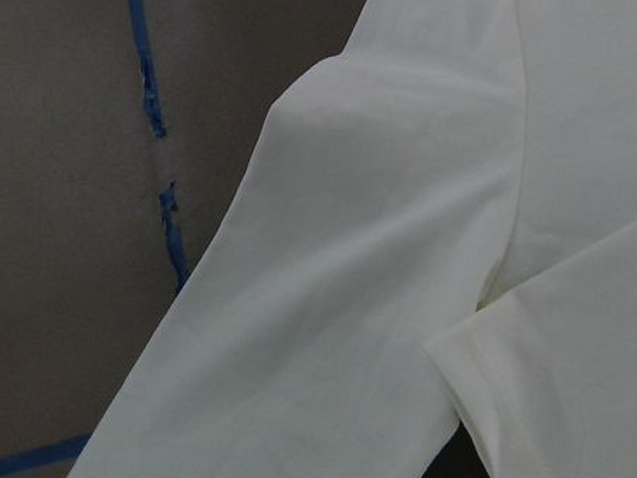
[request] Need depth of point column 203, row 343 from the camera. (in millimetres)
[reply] 322
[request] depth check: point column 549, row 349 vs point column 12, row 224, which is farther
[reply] point column 12, row 224
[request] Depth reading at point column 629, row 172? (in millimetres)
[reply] 236
